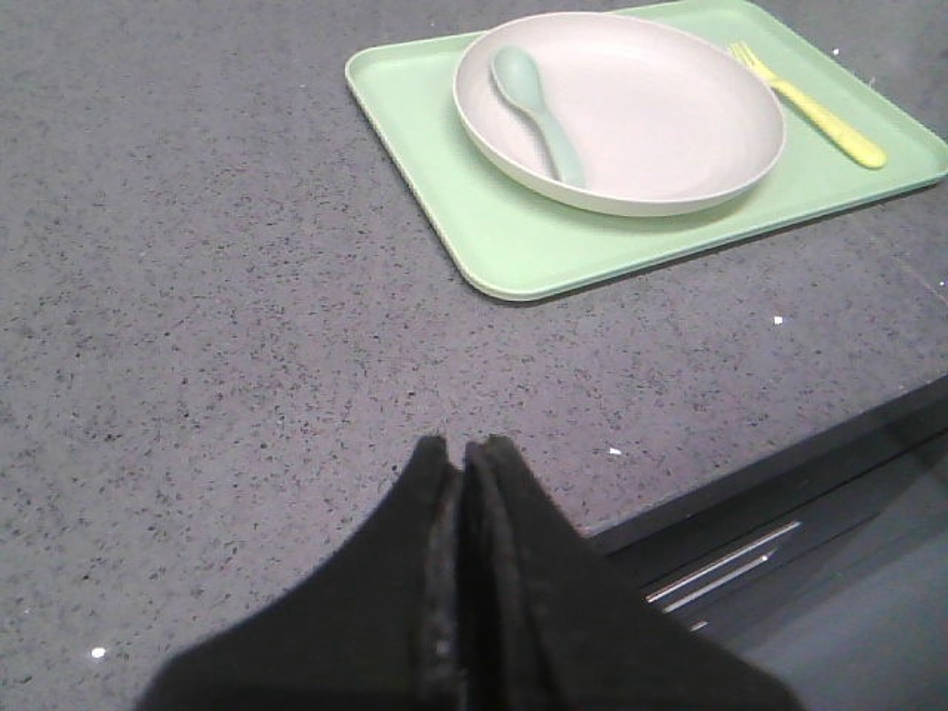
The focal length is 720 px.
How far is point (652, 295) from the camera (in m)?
0.413
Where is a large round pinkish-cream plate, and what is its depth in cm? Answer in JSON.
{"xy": [673, 129], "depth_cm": 51.2}
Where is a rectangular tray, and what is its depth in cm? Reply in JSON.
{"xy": [522, 245], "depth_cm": 42.6}
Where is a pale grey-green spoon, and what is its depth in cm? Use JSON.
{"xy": [514, 73], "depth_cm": 51.0}
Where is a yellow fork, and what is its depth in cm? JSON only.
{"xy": [856, 147], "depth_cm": 51.4}
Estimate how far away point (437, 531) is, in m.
0.089
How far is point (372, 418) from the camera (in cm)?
34.3
